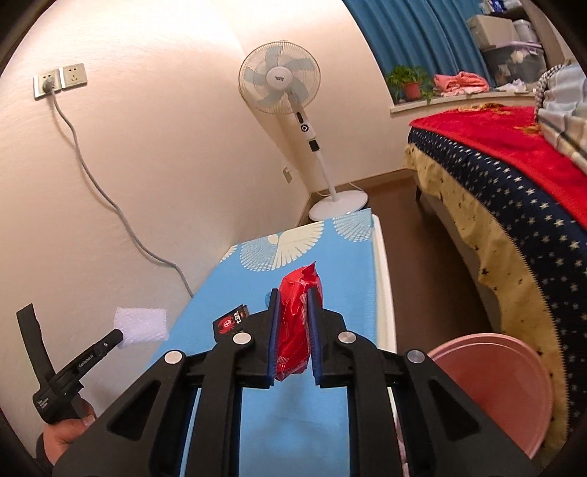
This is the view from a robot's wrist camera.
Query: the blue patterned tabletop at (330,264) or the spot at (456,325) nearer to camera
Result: the blue patterned tabletop at (330,264)
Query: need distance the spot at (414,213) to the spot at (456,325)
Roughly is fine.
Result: 0.70 m
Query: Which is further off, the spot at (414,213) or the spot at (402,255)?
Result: the spot at (414,213)
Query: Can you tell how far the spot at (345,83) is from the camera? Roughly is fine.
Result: 1.14 m
